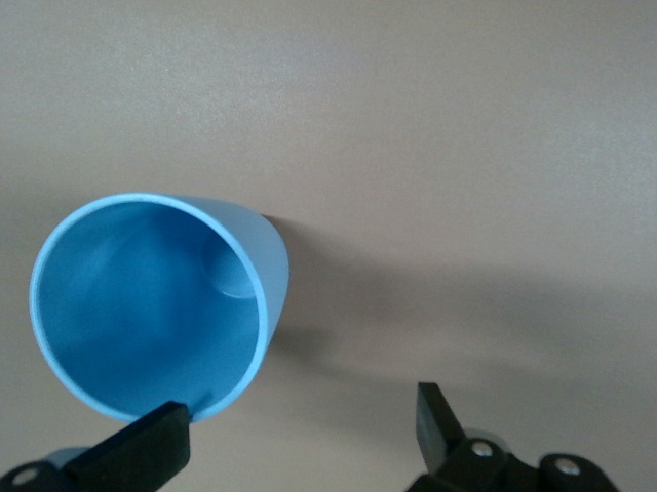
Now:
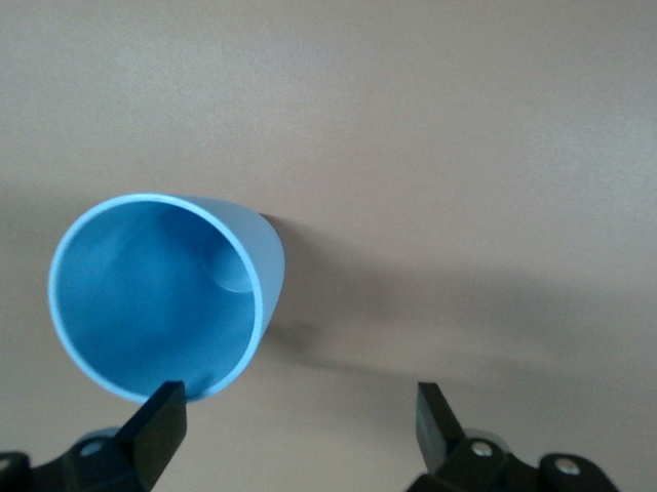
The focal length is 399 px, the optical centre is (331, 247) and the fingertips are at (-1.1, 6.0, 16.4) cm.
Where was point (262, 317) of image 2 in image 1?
[267, 326]
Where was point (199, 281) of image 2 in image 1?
[198, 287]
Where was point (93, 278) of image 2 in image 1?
[80, 285]
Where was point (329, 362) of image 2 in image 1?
[333, 369]
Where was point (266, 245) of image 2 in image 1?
[269, 248]
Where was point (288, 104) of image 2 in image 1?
[288, 86]
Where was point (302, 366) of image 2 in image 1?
[306, 374]
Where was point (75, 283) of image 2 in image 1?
[59, 290]
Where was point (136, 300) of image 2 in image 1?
[128, 309]
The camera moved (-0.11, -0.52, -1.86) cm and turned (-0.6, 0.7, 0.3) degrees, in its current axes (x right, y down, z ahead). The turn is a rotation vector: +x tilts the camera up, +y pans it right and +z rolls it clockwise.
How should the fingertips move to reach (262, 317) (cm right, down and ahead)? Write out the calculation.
In image 1: (267, 326)
Lens distortion: small
With the camera's turn undone = (267, 326) rotated by (0.6, -0.7, -0.3) degrees = (263, 322)
Parallax in y = 322 − 317 = 5 px, too small to triangulate
Depth ≈ 14.4 cm
Right of the camera = (x − centre x) × depth / focal length = (262 − 331) × 14.4 / 399 = -2.5 cm
Down from the camera = (y − centre y) × depth / focal length = (317 − 247) × 14.4 / 399 = 2.5 cm
From the fingertips = (right, down, depth) − fingertips = (-2.5, 2.5, 14.4) − (-1.1, 6.0, 16.4) = (-1.4, -3.5, -2.0) cm
Between the fingers? no
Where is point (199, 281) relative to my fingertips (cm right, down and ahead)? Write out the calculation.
In image 1: (198, 287)
Lens distortion: small
With the camera's turn undone = (198, 287) rotated by (0.6, -0.7, -0.3) degrees = (193, 284)
Parallax in x = 193 − 199 = -6 px, too small to triangulate
Depth ≈ 23.2 cm
Right of the camera = (x − centre x) × depth / focal length = (199 − 331) × 23.2 / 399 = -7.7 cm
Down from the camera = (y − centre y) × depth / focal length = (281 − 247) × 23.2 / 399 = 2.0 cm
From the fingertips = (right, down, depth) − fingertips = (-7.7, 2.0, 23.2) − (-1.1, 6.0, 16.4) = (-6.6, -4.0, 6.8) cm
Between the fingers? no
